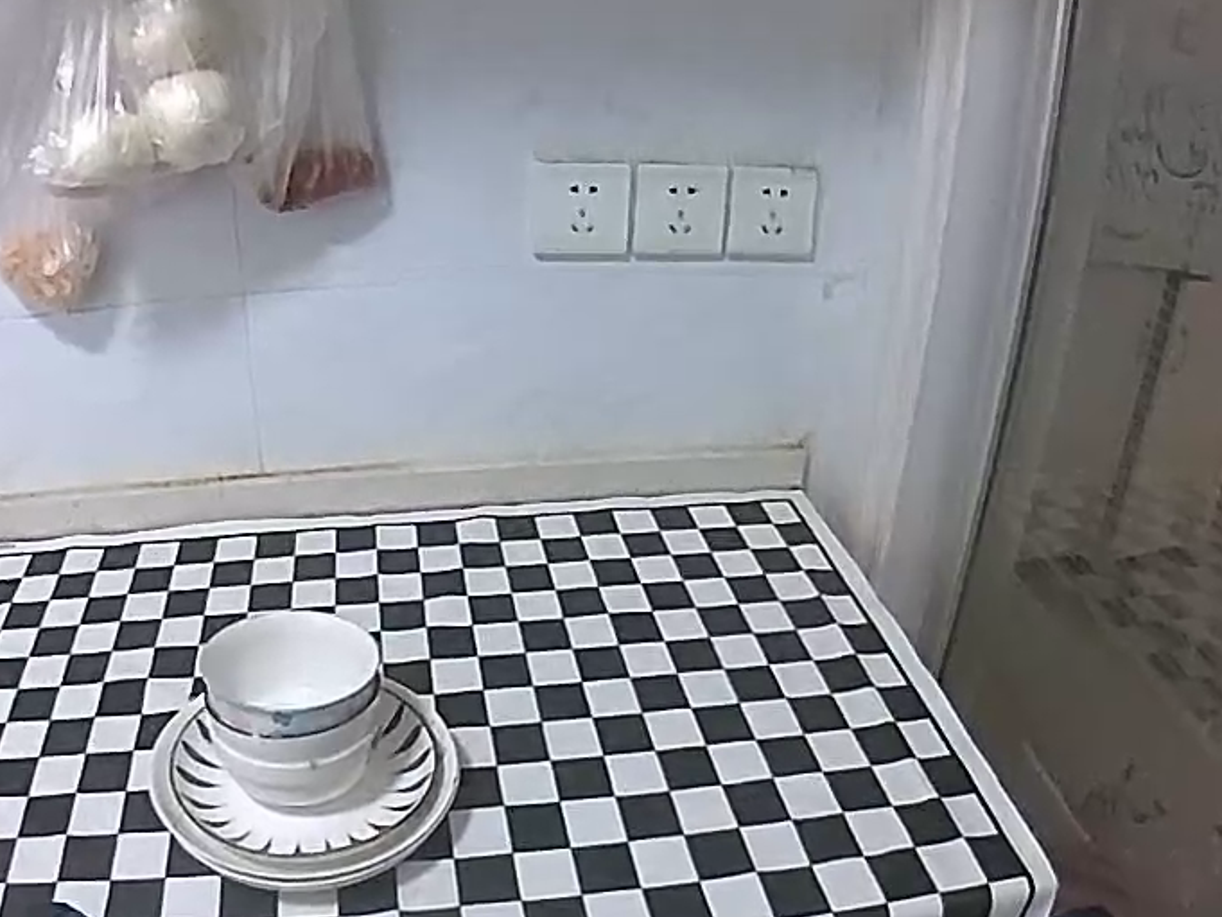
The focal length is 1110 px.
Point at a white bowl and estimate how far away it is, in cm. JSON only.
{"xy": [284, 668], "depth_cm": 74.7}
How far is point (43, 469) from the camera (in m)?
1.10
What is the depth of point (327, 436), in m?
1.14
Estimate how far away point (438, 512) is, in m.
1.18
